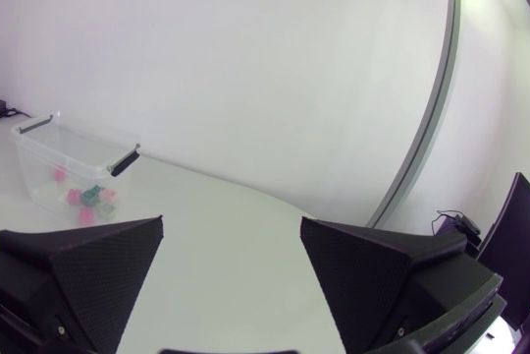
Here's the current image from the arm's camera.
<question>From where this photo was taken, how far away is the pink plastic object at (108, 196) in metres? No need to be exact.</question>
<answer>0.38 m</answer>
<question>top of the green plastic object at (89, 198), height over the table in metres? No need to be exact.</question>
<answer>0.10 m</answer>
